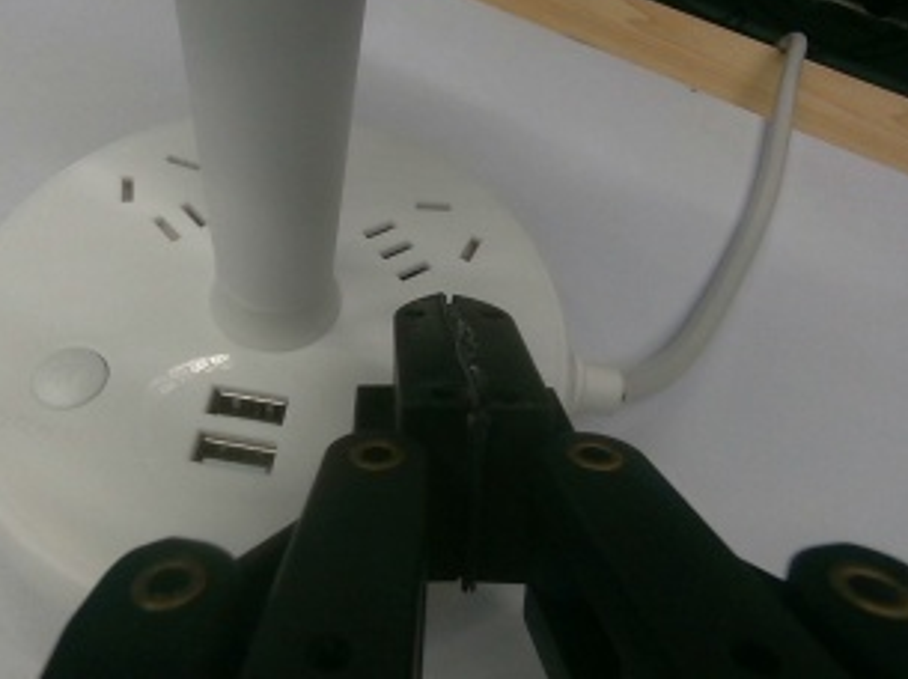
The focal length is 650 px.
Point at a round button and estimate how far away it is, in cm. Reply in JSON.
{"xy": [69, 379], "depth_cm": 10.9}
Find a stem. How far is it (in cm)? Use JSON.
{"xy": [266, 144], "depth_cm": 8.4}
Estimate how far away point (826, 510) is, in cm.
14.6
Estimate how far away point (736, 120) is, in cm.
23.1
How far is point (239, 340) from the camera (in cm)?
11.6
